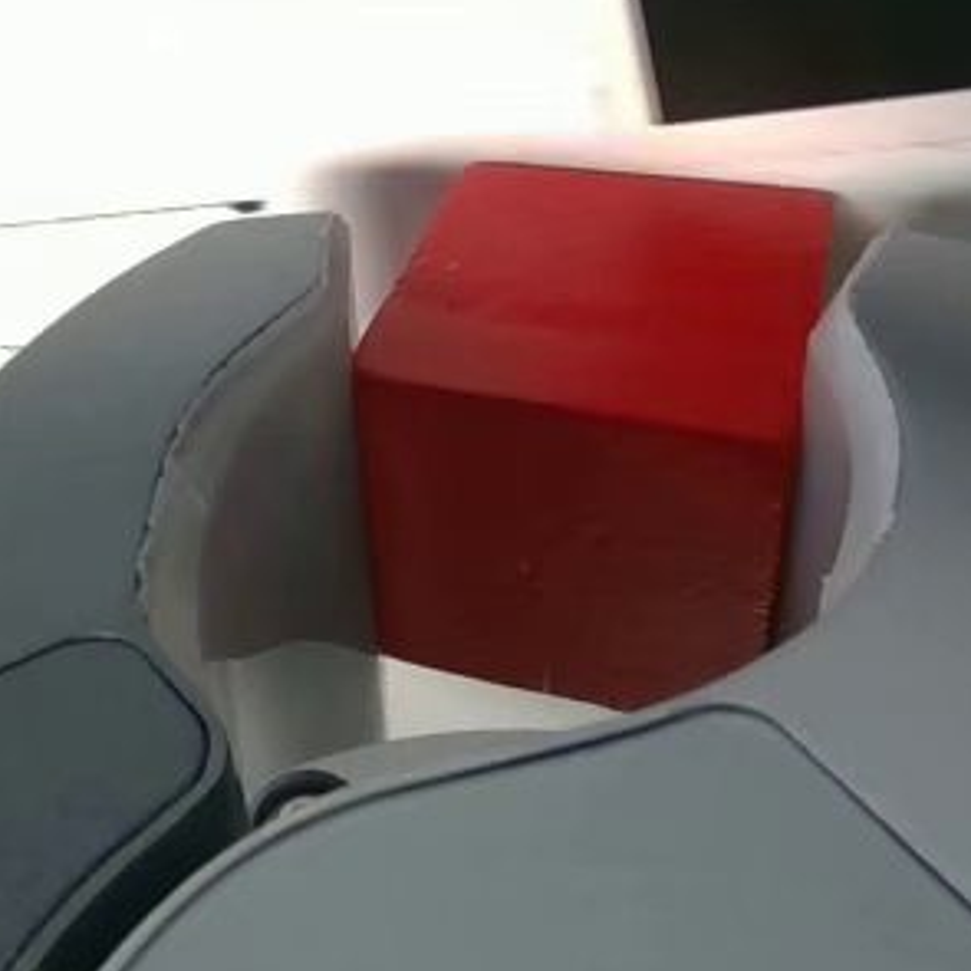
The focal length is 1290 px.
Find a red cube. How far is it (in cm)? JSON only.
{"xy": [594, 429], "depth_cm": 11.1}
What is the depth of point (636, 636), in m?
0.120
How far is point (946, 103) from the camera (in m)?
0.125
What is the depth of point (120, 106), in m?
0.161
